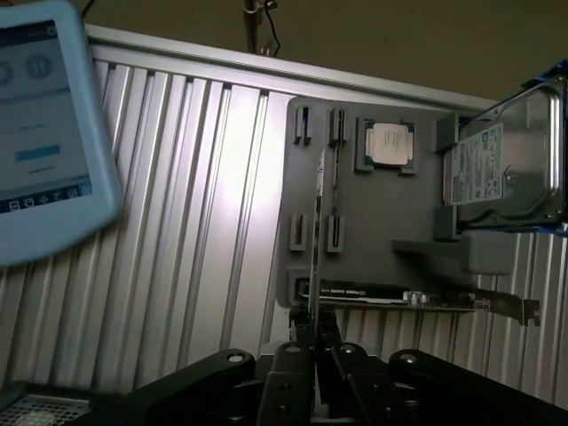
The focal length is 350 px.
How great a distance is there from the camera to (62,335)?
0.335 metres

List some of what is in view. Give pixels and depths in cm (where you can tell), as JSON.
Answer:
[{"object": "white label", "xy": [497, 173], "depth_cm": 27.7}, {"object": "silver processor chip", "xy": [390, 145], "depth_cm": 35.4}, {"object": "tray", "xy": [382, 231], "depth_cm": 36.0}, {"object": "ram", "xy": [317, 231]}, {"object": "tablet", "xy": [44, 133], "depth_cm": 30.9}]

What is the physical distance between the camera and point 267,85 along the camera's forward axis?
367 millimetres

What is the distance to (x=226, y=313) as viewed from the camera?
1.153 feet

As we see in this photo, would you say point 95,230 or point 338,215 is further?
point 338,215

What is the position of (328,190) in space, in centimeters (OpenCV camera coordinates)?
(4.6, -2.7, 35.7)

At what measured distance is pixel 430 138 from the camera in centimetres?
37.1

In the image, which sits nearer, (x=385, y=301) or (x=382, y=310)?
(x=385, y=301)

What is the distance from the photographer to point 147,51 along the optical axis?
364mm

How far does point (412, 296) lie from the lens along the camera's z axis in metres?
0.291

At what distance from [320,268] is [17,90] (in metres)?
0.323

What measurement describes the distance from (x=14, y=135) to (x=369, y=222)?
13.44 inches

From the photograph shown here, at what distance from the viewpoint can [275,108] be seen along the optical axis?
36.7 centimetres

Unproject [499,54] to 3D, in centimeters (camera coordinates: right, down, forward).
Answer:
(82.5, -62.1, 132.0)

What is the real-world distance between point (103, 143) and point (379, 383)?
31.3 cm

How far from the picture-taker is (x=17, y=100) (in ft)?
1.013

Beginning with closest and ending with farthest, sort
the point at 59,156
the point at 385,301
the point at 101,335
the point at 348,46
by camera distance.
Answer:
the point at 385,301 < the point at 59,156 < the point at 101,335 < the point at 348,46

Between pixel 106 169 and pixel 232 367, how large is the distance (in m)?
0.275
